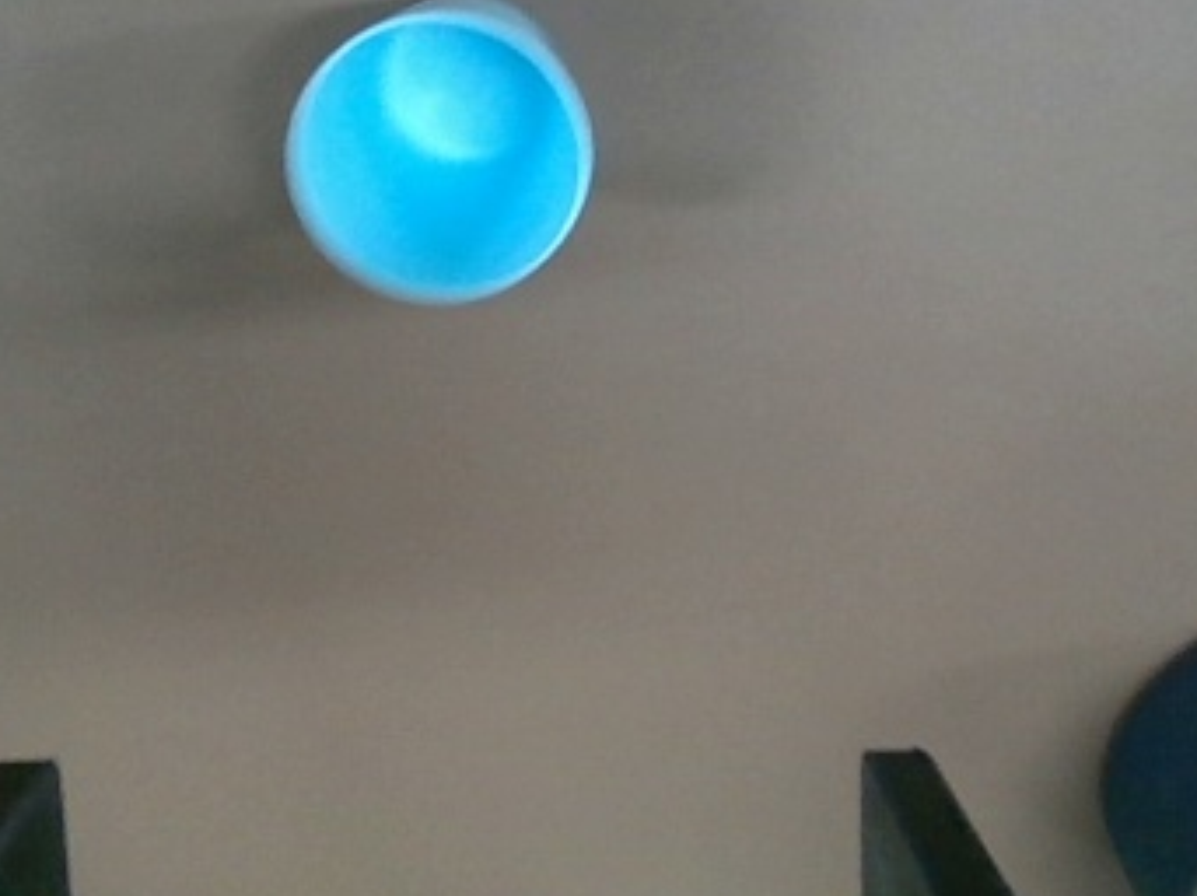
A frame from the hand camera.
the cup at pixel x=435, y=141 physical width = 0.09 m.
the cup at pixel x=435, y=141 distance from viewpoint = 0.43 m.
